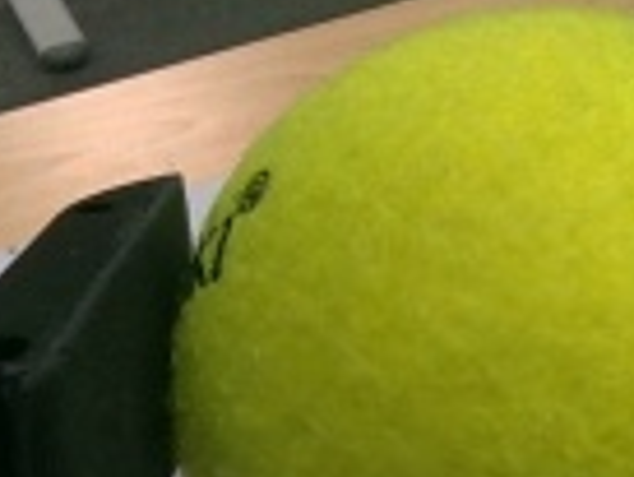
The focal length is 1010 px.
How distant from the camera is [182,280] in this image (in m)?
0.108

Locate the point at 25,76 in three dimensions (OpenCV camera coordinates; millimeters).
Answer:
(-425, -236, 1608)

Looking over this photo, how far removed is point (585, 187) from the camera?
79 mm

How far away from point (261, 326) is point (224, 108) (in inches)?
14.76

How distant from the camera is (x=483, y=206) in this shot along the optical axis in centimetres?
8.0

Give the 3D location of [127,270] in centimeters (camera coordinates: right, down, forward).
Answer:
(-1.7, 0.3, 9.5)

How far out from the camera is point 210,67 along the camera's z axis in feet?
1.576

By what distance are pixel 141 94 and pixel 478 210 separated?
400 mm

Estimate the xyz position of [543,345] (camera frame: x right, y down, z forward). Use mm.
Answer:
(18, 8, 76)

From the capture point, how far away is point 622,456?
7.4 centimetres

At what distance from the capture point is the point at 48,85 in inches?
62.56

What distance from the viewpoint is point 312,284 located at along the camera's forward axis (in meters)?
0.087

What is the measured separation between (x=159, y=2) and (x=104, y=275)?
5.602ft

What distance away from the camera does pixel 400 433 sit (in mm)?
80

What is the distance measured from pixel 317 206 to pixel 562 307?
0.024m

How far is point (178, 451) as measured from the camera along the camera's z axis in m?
0.103
